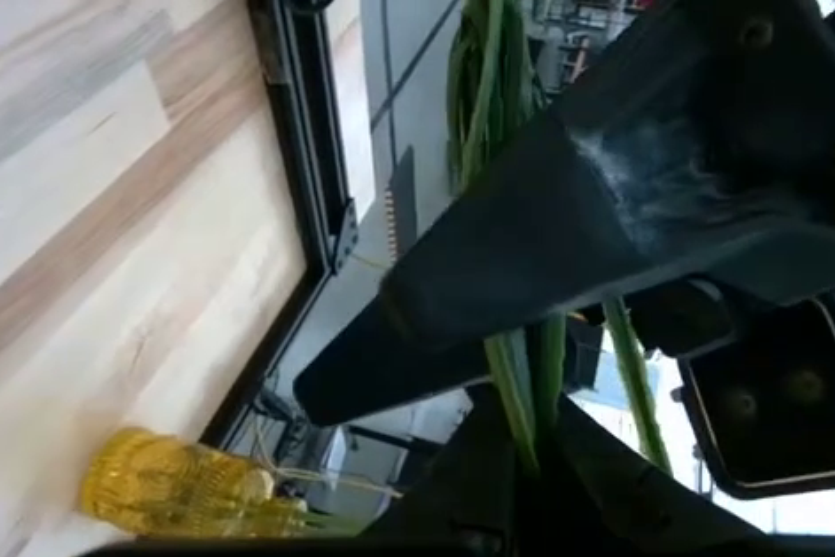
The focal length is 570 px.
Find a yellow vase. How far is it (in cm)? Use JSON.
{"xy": [167, 486], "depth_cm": 35.1}
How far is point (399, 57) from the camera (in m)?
3.02
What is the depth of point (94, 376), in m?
0.34
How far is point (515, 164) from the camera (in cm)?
9.4
